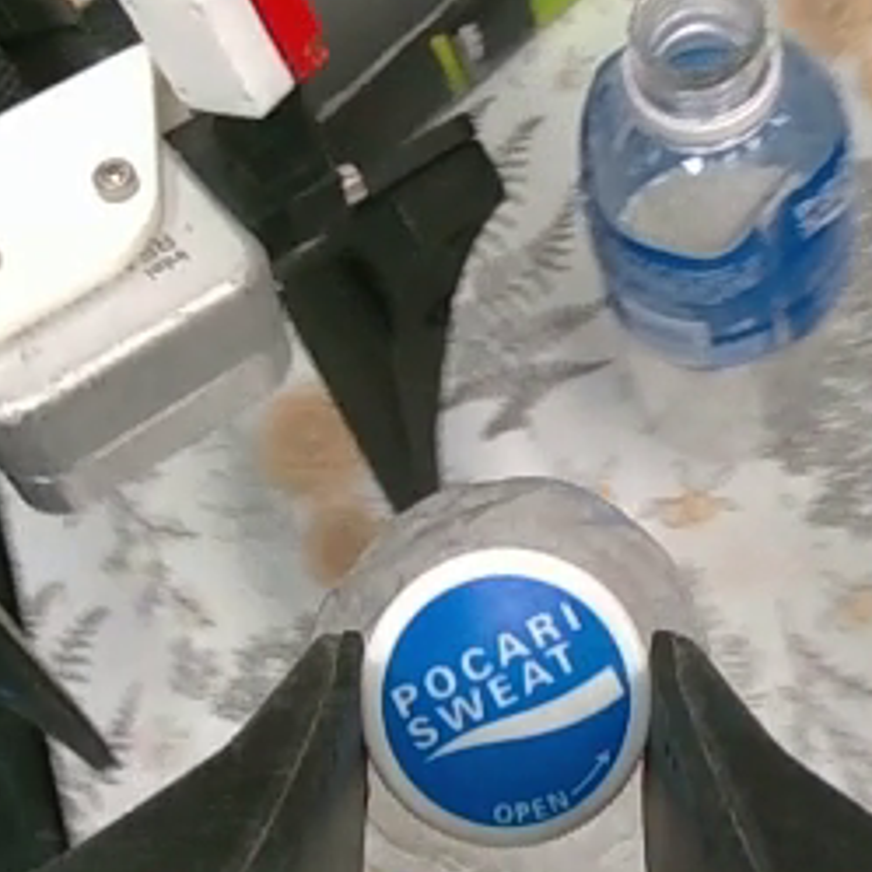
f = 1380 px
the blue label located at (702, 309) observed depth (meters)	0.32
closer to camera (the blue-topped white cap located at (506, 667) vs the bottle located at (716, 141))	blue-topped white cap
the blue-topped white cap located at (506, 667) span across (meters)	0.03
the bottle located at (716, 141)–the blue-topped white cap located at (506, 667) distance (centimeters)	17
